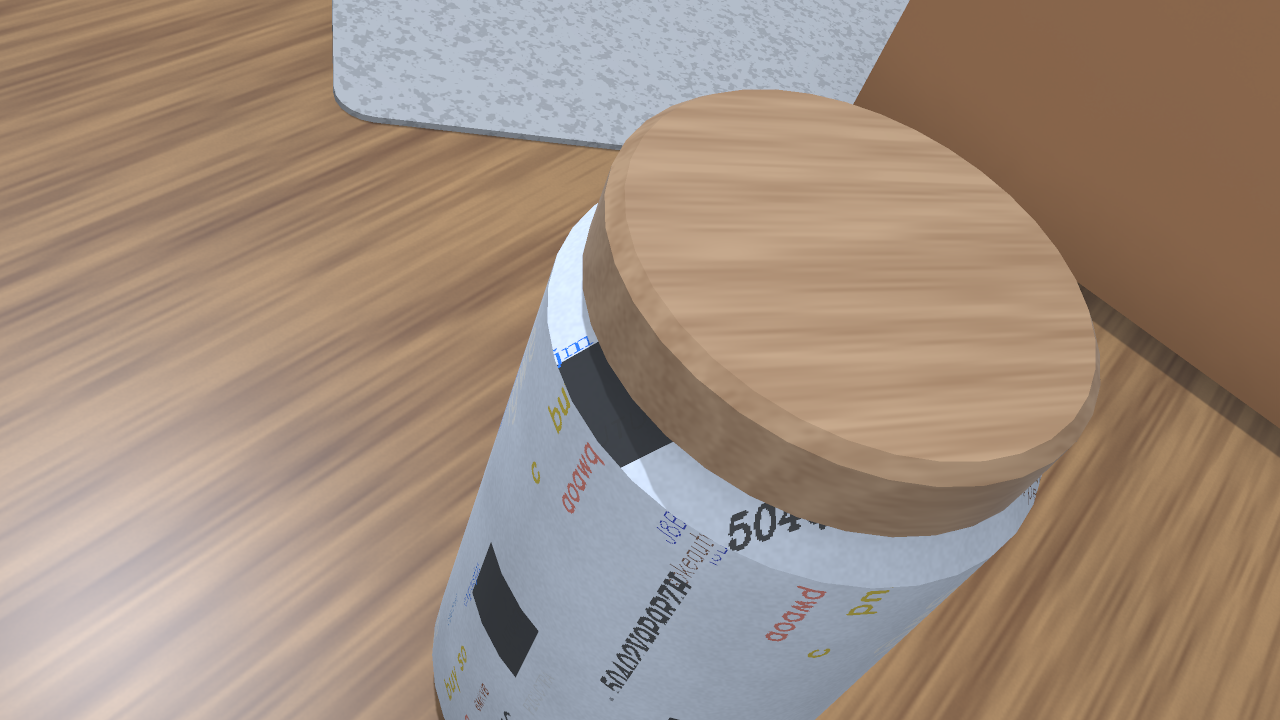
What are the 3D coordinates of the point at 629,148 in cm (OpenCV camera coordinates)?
(-0.1, -2.7, 13.7)

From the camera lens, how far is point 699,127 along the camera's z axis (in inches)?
5.63

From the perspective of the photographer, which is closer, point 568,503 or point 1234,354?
point 568,503

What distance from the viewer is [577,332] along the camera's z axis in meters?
0.136

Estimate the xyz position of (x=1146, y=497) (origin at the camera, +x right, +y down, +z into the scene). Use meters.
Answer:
(0.151, 0.041, 0.317)

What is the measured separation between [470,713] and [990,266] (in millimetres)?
122

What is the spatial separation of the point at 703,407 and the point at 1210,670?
23.1 centimetres

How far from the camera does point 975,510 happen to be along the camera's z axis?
0.125 metres

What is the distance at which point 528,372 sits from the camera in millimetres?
149

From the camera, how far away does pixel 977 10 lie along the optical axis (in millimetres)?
350

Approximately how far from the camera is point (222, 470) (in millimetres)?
234

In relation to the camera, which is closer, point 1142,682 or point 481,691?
point 481,691

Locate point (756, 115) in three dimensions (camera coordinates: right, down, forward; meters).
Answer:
(0.016, -0.034, 0.149)

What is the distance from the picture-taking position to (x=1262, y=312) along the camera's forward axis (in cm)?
34.0

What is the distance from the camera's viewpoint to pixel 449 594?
202mm

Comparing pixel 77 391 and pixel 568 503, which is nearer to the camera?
pixel 568 503

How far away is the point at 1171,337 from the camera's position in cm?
36.2

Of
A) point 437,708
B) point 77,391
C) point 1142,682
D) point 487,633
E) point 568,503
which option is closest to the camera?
point 568,503

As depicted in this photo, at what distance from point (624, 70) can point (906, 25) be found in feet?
0.325

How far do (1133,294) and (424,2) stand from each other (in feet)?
0.864

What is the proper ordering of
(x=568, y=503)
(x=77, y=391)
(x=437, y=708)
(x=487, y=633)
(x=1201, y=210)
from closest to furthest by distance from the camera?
(x=568, y=503)
(x=487, y=633)
(x=437, y=708)
(x=77, y=391)
(x=1201, y=210)

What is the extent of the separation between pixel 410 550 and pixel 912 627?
0.405 feet

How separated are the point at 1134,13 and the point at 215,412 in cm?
28.5
